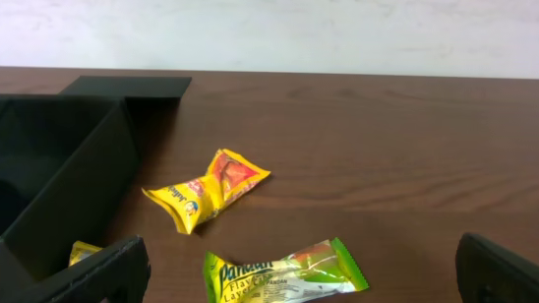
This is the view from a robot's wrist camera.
Taken left-right from the claw, the yellow packet at (207, 192) is located 3.4 inches left.
The horizontal offset in the image from the tool tip to the box at (65, 174) is 7.2 inches left.
Measured at the fingertips, my distance to the green packet at (281, 276) is 6.5 inches.
The z-distance from the camera to the yellow packet at (207, 192) is 11.8 inches.
The box at (65, 174) appears at a camera distance of 9.7 inches.
